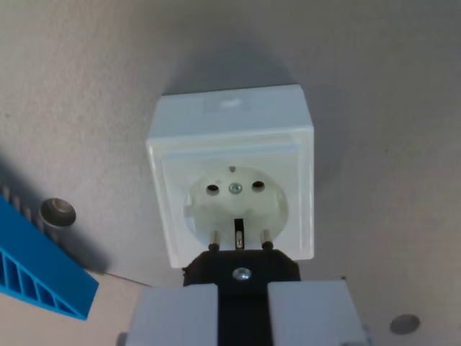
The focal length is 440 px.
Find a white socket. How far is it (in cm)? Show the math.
Position in the image: (234, 138)
Edges: (154, 181), (312, 171)
Apparent size = sqrt((312 - 154)^2 + (181 - 171)^2) = 158 px
Real size ≈ 5.9 cm
Distance from the camera = focal length * real size / apparent size = 440 * 5.9 / 158 = 16.4 cm
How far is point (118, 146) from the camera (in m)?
0.21
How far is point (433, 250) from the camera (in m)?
0.24
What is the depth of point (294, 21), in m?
0.18
